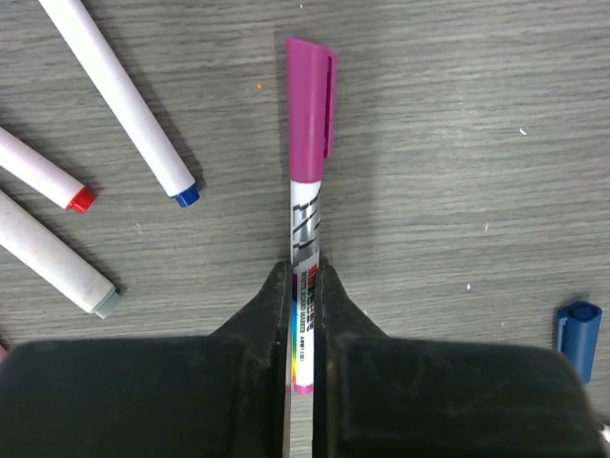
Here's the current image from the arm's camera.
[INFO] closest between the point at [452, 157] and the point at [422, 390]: The point at [422, 390].
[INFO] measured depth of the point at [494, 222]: 14.3 centimetres.
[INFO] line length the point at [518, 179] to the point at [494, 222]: 1.7 centimetres.
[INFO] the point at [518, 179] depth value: 13.5 centimetres.
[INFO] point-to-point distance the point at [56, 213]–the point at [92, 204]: 1.4 centimetres.
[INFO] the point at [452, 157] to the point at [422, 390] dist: 11.3 centimetres.
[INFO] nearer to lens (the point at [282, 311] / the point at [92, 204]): The point at [282, 311].
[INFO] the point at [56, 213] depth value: 13.6 centimetres.
